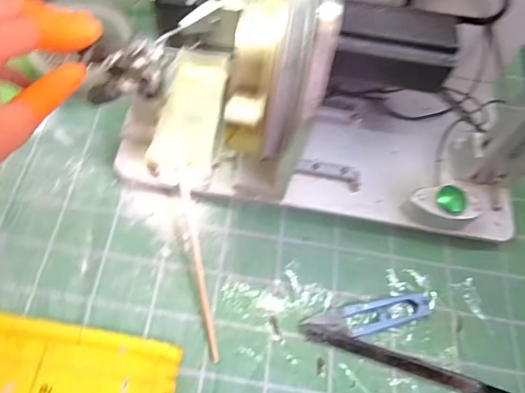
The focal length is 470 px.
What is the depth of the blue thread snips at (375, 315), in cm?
37.8
